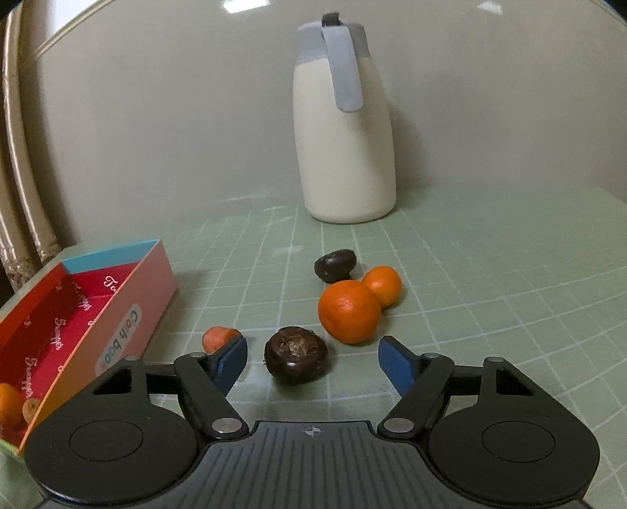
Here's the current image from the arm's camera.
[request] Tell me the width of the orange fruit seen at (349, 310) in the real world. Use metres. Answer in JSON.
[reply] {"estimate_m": 0.041}
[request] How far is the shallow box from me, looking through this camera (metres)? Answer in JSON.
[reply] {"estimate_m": 0.156}
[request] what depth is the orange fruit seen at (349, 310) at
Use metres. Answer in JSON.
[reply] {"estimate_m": 0.173}
